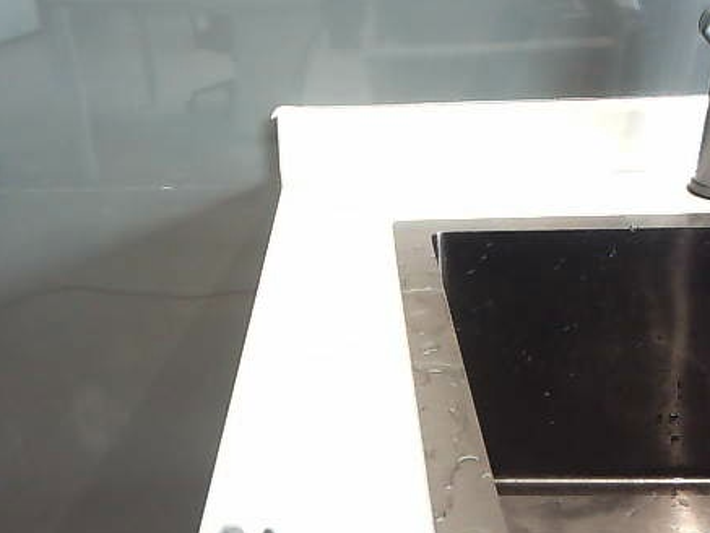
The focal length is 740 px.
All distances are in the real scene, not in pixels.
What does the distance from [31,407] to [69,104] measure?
1.029 feet

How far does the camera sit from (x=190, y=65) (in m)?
0.596

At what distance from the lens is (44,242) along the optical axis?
0.657m

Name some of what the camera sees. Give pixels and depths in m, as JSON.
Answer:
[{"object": "sink", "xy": [632, 353], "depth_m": 0.532}]

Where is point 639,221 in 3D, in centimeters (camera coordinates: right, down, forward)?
(19.1, -3.0, 50.8)

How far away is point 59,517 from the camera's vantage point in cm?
78.7

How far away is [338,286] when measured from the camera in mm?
436

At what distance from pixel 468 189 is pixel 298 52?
17.7cm

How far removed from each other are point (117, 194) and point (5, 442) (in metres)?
0.306

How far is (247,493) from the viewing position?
273 millimetres

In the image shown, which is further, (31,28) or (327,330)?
(31,28)

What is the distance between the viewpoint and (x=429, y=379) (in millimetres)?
339

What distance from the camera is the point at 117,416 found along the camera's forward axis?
73.6 centimetres

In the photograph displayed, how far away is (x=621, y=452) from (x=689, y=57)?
315mm

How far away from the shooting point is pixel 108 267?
2.192ft

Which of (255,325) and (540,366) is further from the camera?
(540,366)

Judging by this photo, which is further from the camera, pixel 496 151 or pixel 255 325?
pixel 496 151

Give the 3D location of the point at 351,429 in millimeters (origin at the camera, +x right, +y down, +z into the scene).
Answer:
(-1, 68, 307)
